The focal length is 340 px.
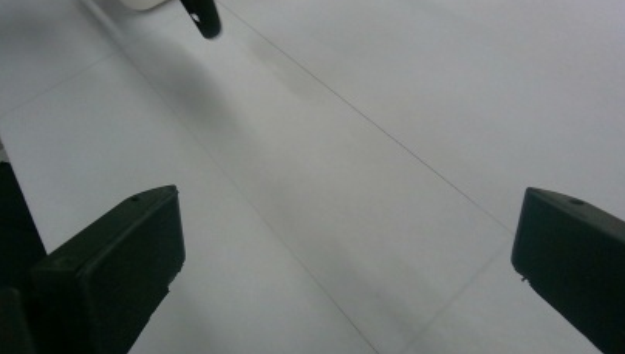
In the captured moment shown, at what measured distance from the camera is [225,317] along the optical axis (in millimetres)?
170

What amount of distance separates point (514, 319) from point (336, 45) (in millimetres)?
209

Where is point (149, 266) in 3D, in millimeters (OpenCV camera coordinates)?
(-37, 20, 75)

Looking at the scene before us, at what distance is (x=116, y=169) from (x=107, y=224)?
175mm

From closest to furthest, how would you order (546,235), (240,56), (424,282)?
(546,235)
(424,282)
(240,56)

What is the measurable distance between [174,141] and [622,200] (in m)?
0.27

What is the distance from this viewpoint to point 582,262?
0.233 feet

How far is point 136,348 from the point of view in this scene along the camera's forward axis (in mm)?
167

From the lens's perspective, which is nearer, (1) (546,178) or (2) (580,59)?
(1) (546,178)

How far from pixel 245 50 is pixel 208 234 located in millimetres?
150

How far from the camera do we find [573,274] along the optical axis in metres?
0.07

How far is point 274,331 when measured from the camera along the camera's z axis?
0.16 meters

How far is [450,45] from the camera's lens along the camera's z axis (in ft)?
0.80

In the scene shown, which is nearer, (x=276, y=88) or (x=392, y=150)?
(x=392, y=150)

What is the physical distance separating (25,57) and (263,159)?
24.4 cm

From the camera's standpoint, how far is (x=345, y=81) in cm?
23.8

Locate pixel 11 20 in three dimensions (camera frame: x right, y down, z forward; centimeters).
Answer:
(-28.0, -14.6, 31.6)

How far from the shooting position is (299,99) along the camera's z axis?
0.768ft

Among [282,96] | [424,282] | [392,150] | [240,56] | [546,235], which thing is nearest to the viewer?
[546,235]

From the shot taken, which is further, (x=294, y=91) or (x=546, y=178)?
(x=294, y=91)

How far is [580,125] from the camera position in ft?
0.66

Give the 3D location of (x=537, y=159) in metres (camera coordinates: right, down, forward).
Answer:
(0.130, -0.010, 0.192)

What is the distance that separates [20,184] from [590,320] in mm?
297
